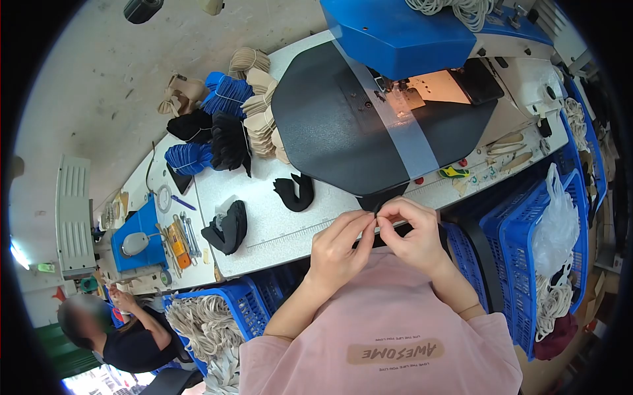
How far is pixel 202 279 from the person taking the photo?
0.494 m

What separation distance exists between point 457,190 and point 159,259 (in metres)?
0.930

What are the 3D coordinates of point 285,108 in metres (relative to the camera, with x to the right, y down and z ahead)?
(-0.044, -0.126, 0.236)

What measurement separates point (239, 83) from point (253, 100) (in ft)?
0.277

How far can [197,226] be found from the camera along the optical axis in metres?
0.503

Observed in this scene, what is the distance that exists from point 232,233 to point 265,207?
9.3 centimetres

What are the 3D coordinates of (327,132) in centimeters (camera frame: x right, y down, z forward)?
(0.9, -8.6, 22.5)

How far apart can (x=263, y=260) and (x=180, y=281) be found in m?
0.369

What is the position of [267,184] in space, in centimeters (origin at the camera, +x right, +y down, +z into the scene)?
(-11.6, -4.8, 43.6)

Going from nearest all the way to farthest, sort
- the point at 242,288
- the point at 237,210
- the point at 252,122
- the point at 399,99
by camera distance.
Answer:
the point at 399,99 → the point at 252,122 → the point at 237,210 → the point at 242,288

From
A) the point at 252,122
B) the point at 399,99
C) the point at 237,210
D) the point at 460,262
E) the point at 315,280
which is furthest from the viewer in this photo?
the point at 460,262

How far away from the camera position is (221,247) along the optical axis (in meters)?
0.416

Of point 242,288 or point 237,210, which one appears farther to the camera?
point 242,288

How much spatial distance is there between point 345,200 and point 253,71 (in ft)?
1.160

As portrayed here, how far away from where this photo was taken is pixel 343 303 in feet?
0.948

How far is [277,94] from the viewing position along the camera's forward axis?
239 millimetres

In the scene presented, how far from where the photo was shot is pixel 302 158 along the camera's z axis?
23.1 cm

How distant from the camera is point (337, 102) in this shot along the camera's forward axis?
0.731 ft

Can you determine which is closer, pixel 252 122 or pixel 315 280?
pixel 315 280

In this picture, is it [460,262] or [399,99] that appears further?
[460,262]

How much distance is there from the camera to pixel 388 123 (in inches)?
8.24

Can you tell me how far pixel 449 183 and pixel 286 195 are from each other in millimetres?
341

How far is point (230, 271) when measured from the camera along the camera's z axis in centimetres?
46.3
